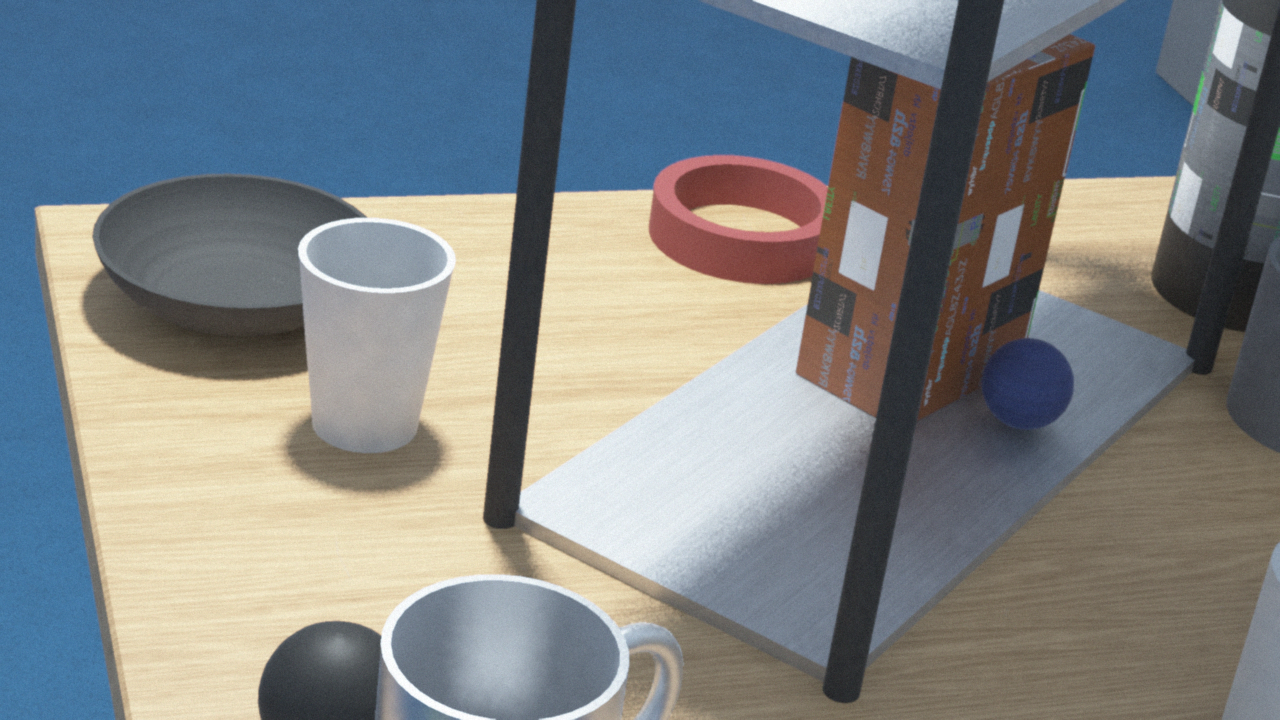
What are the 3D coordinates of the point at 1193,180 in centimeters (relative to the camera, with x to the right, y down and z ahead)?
(27.8, -9.0, 120.5)

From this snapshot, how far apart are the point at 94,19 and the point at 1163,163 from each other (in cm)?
129.5

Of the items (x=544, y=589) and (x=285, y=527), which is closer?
(x=544, y=589)

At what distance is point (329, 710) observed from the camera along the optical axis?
31.95 inches

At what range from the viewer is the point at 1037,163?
106.6 cm

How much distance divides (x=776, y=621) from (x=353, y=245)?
0.25m

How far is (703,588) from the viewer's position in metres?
0.95

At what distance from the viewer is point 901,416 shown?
0.85m

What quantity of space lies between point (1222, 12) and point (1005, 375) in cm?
23.9

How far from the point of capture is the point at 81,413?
3.360 feet

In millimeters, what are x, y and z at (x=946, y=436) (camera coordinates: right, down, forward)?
(138, 34, 1079)

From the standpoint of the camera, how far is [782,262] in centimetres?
119.6

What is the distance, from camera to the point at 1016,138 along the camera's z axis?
104.2 centimetres

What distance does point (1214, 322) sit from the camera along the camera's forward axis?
1158 millimetres

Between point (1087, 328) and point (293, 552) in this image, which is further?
point (1087, 328)

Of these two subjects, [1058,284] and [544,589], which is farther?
[1058,284]

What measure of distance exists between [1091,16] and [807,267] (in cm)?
35.6

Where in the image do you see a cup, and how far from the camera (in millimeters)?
(371,328), 984 millimeters
